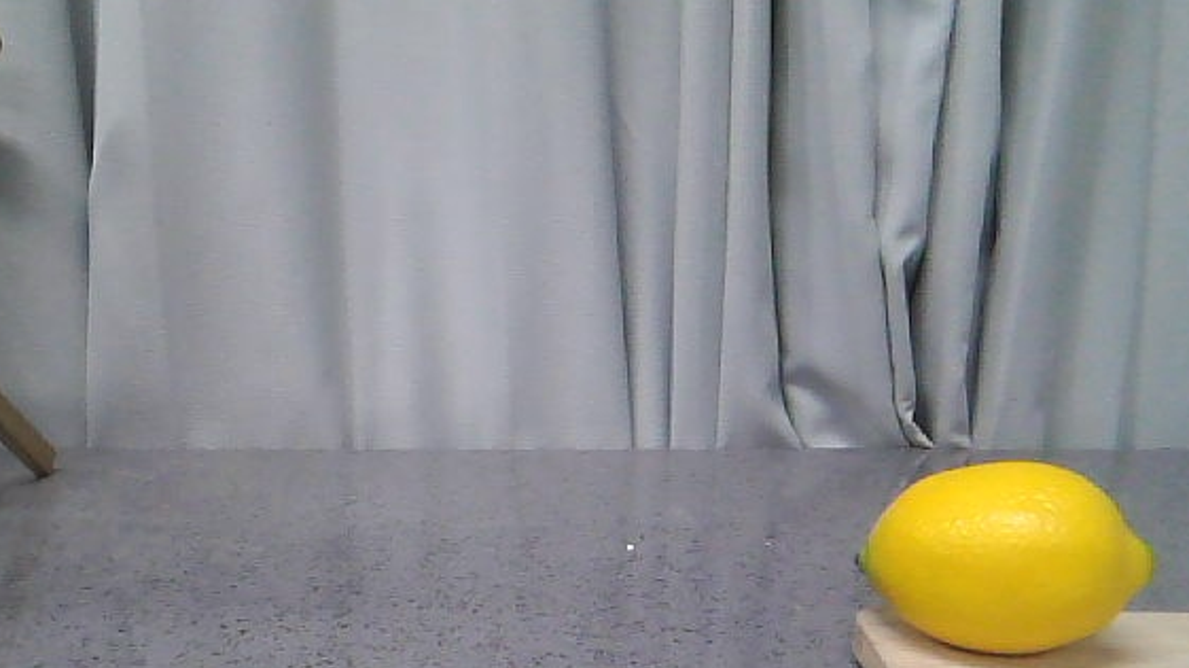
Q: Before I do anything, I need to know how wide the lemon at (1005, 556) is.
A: 73 mm
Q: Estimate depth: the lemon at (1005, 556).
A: 337 mm
